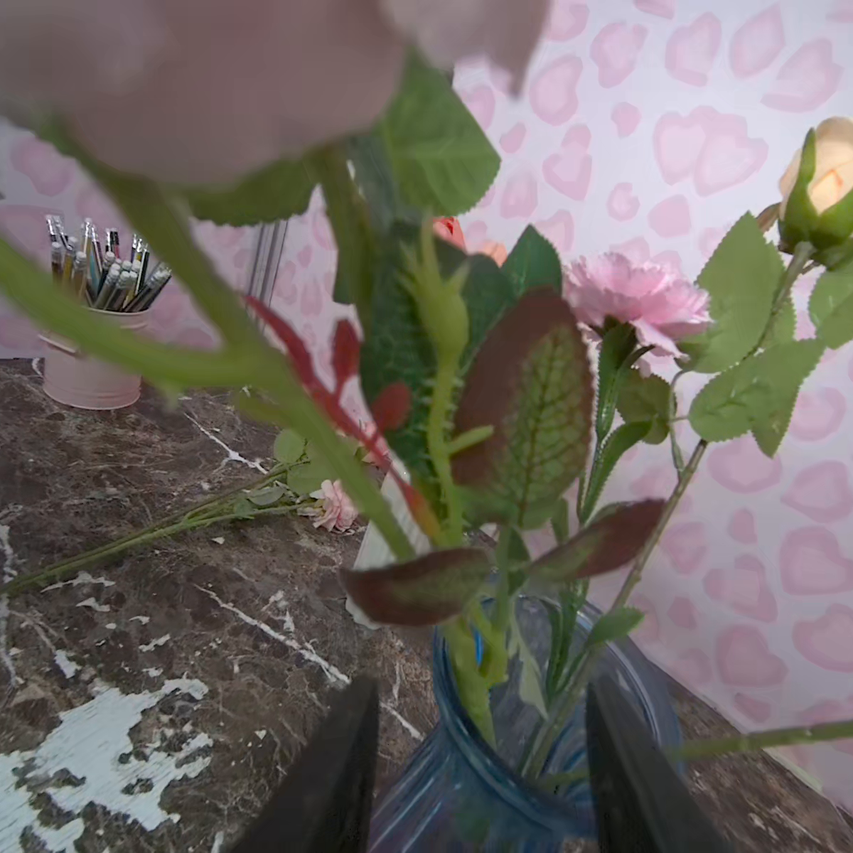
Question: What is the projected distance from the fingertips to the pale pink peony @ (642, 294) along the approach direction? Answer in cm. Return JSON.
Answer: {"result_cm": 13.8}

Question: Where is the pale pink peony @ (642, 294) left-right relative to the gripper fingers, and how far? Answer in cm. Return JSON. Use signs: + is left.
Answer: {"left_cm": -6.6}

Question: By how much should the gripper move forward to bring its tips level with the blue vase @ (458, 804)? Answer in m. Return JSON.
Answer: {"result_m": 0.035}

